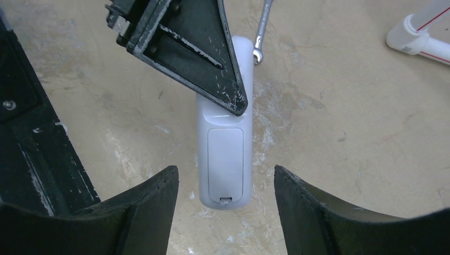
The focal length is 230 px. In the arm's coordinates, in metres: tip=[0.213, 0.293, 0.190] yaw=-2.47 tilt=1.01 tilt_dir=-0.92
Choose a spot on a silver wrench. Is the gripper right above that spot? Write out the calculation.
Silver wrench: at (258, 56)
Spot straight below the gripper: (225, 172)
Gap right in the image ~ 0.051 m
Gap up in the image ~ 0.174 m
Image right, in the arm's axes = (cos(yaw), sin(yaw)) = (cos(-2.47), sin(-2.47)) = (-0.783, -0.622)
Image up, in the arm's axes = (-sin(yaw), cos(yaw)) = (0.622, -0.783)
Move = gap right * image right + gap up * image up = 0.051 * (-0.783, -0.622) + 0.174 * (0.622, -0.783) = (0.068, -0.168) m
Target = tip + move = (0.213, 0.293) + (0.068, -0.168) = (0.281, 0.125) m
Length of the move = sqrt(0.068**2 + (-0.168)**2) = 0.181 m
Lined up (within 0.02 m)? 0.181 >= 0.02, so no
